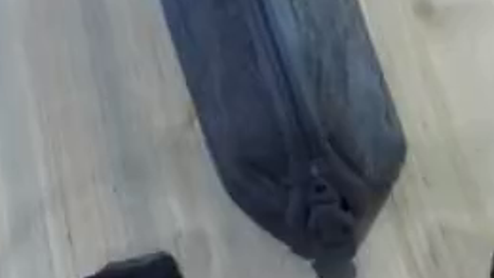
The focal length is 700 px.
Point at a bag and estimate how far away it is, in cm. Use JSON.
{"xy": [263, 42], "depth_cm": 23.7}
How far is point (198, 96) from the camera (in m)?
0.301
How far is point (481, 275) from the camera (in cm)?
30.5
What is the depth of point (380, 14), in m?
0.351
